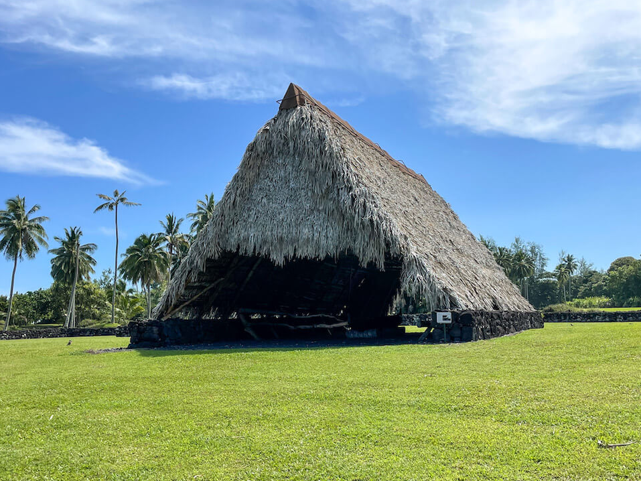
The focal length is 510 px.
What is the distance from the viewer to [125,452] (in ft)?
13.7

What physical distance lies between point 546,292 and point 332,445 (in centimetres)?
7120

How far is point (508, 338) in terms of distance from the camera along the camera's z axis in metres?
12.1

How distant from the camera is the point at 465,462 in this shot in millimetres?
3635

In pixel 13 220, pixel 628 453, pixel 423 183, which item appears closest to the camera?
pixel 628 453

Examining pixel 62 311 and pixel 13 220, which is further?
pixel 62 311

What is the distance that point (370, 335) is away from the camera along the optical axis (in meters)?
16.6

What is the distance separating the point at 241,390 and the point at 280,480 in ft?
9.38

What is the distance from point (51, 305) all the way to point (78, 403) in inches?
2021

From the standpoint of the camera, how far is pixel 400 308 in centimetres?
2477

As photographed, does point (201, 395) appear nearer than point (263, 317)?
Yes

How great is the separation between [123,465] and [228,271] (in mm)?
12329

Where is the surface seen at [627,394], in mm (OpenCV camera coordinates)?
(3054, 1530, 5105)

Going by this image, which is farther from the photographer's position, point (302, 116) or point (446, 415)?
point (302, 116)

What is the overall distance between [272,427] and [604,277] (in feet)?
251

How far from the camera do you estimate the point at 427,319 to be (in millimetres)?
12248

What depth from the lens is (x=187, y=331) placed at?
14.9 metres

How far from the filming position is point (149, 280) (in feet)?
138

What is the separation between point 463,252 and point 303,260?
5.40 metres

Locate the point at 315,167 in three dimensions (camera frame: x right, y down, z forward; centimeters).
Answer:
(-12, -194, 1375)

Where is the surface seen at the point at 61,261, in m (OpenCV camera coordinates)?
(-22.50, 1.84, 44.94)

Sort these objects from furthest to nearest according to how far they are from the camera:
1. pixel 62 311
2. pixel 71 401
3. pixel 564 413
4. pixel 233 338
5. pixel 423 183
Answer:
pixel 62 311, pixel 423 183, pixel 233 338, pixel 71 401, pixel 564 413

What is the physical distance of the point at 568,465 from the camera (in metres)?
3.51
